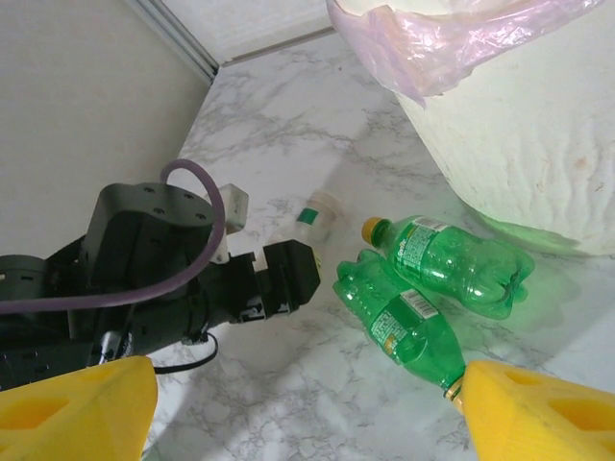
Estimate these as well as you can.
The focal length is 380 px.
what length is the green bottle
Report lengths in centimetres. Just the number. 15.8
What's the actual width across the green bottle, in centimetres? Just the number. 5.8
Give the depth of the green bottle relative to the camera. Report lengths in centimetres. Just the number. 30.5
